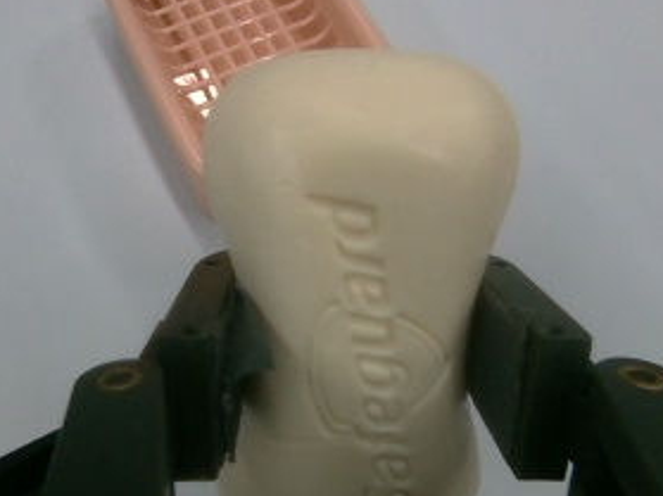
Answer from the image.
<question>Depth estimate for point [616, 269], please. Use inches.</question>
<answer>8.3 inches.</answer>
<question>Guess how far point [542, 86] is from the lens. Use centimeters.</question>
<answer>23.0 centimeters.</answer>
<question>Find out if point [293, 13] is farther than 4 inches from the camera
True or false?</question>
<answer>True.</answer>
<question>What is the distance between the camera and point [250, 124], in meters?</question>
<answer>0.080 meters.</answer>
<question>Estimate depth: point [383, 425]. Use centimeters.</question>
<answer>8.2 centimeters.</answer>
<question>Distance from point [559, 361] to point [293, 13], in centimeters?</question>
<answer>18.9 centimeters.</answer>
